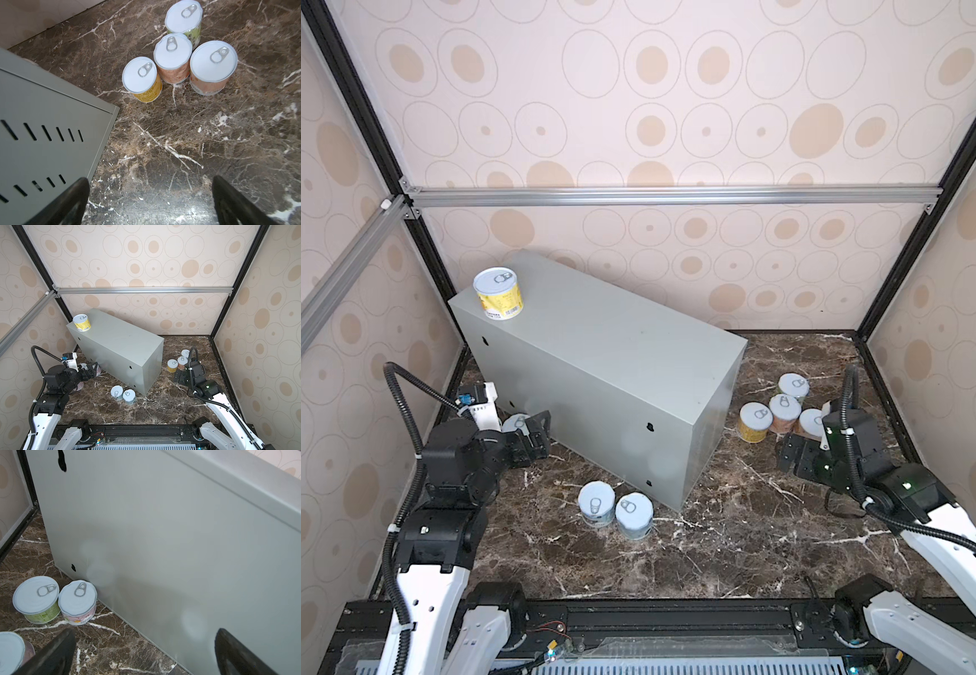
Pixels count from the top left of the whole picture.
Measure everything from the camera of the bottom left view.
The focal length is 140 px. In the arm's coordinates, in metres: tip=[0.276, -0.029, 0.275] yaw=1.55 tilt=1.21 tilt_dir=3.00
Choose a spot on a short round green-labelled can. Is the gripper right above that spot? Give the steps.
Short round green-labelled can: pixel (36, 599)
Where the gripper would land: (104, 673)
Error right in the image: about -0.153 m
Error up in the image: about 0.102 m
Image right, in the arm's axes = (cos(yaw), sin(yaw)) = (cos(1.55), sin(1.55)) = (0.021, 1.000)
Image up, in the arm's axes = (-sin(yaw), cos(yaw)) = (-1.000, 0.021)
Move = error right * image right + error up * image up = -0.153 * (0.021, 1.000) + 0.102 * (-1.000, 0.021) = (-0.105, -0.151) m
New position = tip + move = (0.276, -0.029) + (-0.105, -0.151) = (0.171, -0.180) m
Length of the move = sqrt((-0.105)^2 + (-0.151)^2) = 0.184 m
Lined up (within 0.02 m)? 0.184 >= 0.02, so no
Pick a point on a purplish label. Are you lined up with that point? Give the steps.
Purplish label: pixel (29, 651)
Where the gripper would land: (104, 673)
Error right in the image: about -0.137 m
Error up in the image: about 0.024 m
Image right, in the arm's axes = (cos(yaw), sin(yaw)) = (cos(1.55), sin(1.55)) = (0.021, 1.000)
Image up, in the arm's axes = (-sin(yaw), cos(yaw)) = (-1.000, 0.021)
Move = error right * image right + error up * image up = -0.137 * (0.021, 1.000) + 0.024 * (-1.000, 0.021) = (-0.027, -0.136) m
New position = tip + move = (0.276, -0.029) + (-0.027, -0.136) = (0.249, -0.165) m
Length of the move = sqrt((-0.027)^2 + (-0.136)^2) = 0.139 m
Lined up (within 0.02 m)? 0.139 >= 0.02, so no
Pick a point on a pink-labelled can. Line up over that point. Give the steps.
Pink-labelled can: pixel (77, 601)
Where the gripper would land: (104, 673)
Error right in the image: about -0.079 m
Error up in the image: about 0.106 m
Image right, in the arm's axes = (cos(yaw), sin(yaw)) = (cos(1.55), sin(1.55)) = (0.021, 1.000)
Image up, in the arm's axes = (-sin(yaw), cos(yaw)) = (-1.000, 0.021)
Move = error right * image right + error up * image up = -0.079 * (0.021, 1.000) + 0.106 * (-1.000, 0.021) = (-0.108, -0.077) m
New position = tip + move = (0.276, -0.029) + (-0.108, -0.077) = (0.168, -0.106) m
Length of the move = sqrt((-0.108)^2 + (-0.077)^2) = 0.133 m
Lined up already (within 0.02 m)? 0.133 >= 0.02, so no
